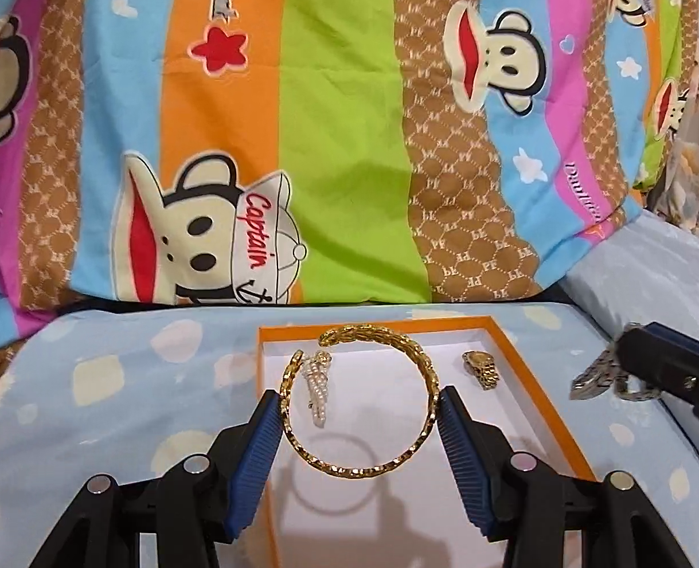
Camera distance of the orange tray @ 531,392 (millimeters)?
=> 245 millimeters
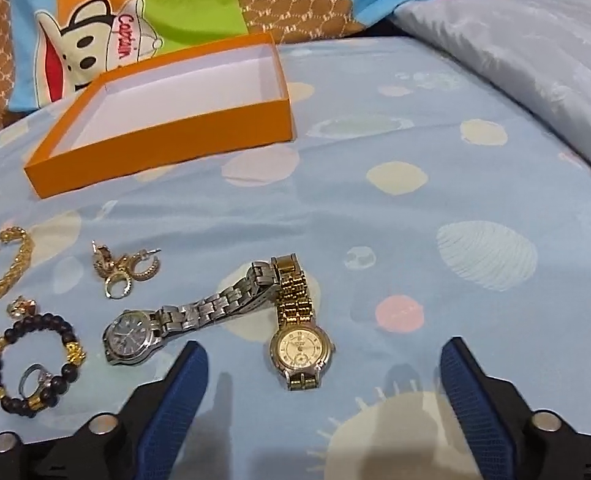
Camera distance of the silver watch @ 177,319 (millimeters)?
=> 156 millimeters
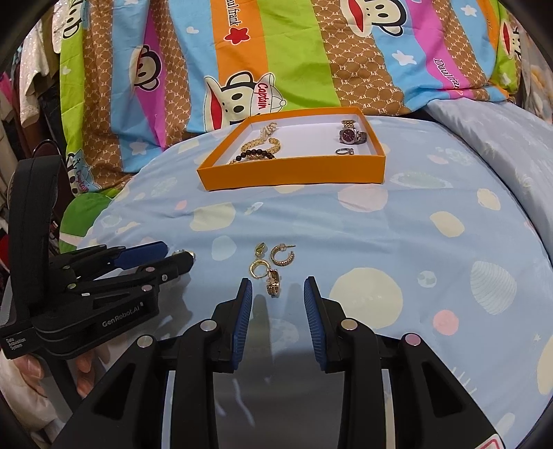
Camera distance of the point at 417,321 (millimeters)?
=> 103 millimeters
